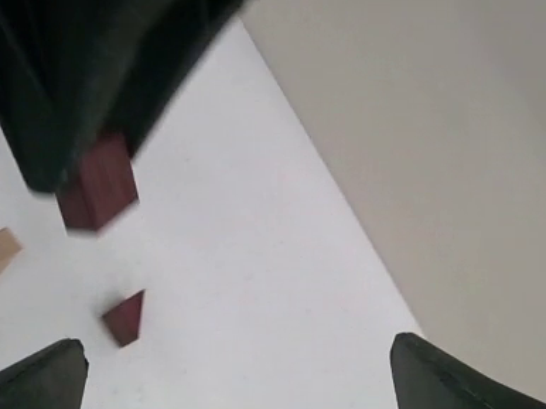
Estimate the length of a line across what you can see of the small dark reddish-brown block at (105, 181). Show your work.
Actual size ≈ 3.4 cm
Edges: (65, 222), (130, 157)
Size in pixels = √((130 - 65)² + (222 - 157)²) = 92 px
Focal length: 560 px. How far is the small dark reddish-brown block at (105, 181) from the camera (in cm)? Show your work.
Depth = focal length · actual size / size in pixels = 560 · 3.4 / 92 = 20.7 cm
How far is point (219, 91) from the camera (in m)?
0.599
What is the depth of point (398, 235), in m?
0.651
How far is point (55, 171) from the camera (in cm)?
17.7
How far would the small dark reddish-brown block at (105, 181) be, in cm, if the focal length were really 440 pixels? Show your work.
Depth = focal length · actual size / size in pixels = 440 · 3.4 / 92 = 16.3 cm
